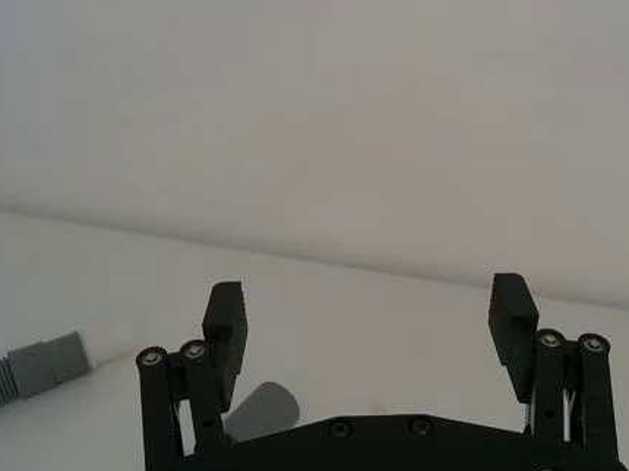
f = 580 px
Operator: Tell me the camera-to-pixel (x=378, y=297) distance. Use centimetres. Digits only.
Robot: 43.1
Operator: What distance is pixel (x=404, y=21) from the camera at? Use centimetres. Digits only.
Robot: 36.7
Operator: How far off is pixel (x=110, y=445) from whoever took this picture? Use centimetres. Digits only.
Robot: 31.3
